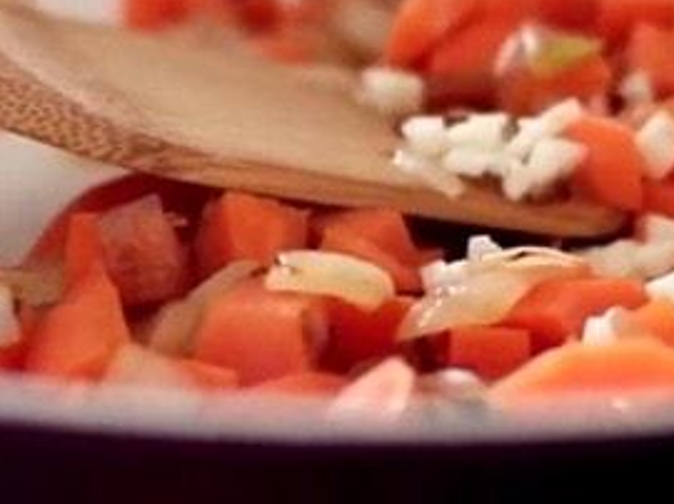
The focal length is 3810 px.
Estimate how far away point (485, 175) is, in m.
0.477
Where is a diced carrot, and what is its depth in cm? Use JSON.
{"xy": [597, 373], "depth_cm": 39.5}
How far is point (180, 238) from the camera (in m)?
0.470
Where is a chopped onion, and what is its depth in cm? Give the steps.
Pixel: (485, 288)
Endpoints: (400, 325), (585, 260)
Span in pixels = √((585 - 400)² + (325 - 260)²) = 196 px
Physical span ≈ 2.3 cm
Distance from the camera = focal length × physical span / span in pixels = 3810 × 2.3 / 196 = 44.7 cm
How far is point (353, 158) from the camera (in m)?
0.471
